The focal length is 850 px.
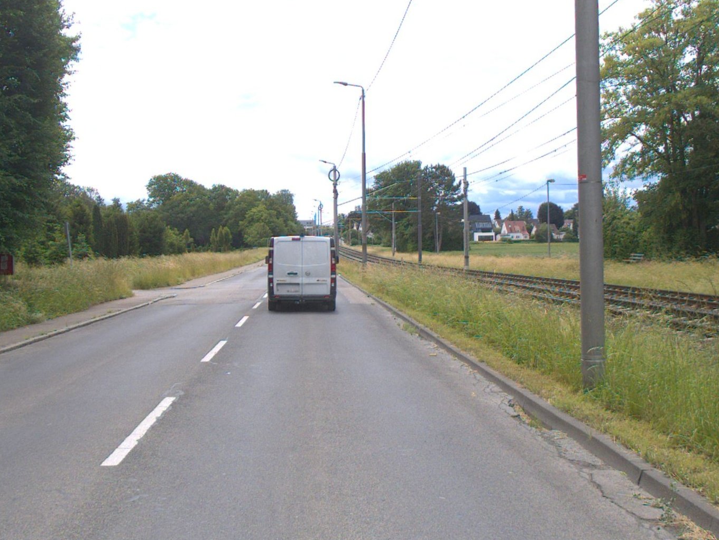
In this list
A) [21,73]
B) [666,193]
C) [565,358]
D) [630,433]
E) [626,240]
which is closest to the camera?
[630,433]

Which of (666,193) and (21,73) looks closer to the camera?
(21,73)

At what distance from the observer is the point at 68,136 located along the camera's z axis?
30.3 m

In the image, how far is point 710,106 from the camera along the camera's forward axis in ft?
153

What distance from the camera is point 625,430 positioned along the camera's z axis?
22.4 ft

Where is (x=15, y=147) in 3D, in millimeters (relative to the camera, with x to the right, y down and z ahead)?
(-9854, -3333, 24064)

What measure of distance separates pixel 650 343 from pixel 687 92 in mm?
40798

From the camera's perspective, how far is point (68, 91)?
2875 centimetres

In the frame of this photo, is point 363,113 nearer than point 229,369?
No

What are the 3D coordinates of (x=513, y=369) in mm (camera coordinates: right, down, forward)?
(1870, 1158, 10529)

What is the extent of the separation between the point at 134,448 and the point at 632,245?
56.5 meters

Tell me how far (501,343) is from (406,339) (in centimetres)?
302

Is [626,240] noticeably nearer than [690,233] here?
No

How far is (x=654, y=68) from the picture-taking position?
48.4m

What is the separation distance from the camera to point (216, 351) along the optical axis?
13.6m

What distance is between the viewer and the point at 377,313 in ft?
73.3

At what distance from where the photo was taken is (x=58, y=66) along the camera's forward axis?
2621 cm

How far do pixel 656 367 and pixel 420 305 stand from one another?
1453cm

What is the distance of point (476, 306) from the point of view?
48.5 feet

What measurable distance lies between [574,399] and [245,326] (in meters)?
10.9

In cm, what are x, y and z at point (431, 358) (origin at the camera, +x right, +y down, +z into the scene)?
(107, 126, 1283)

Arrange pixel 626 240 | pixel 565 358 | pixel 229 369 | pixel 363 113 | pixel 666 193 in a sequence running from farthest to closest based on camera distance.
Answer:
pixel 626 240 > pixel 666 193 > pixel 363 113 > pixel 229 369 > pixel 565 358

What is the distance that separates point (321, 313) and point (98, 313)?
22.3ft
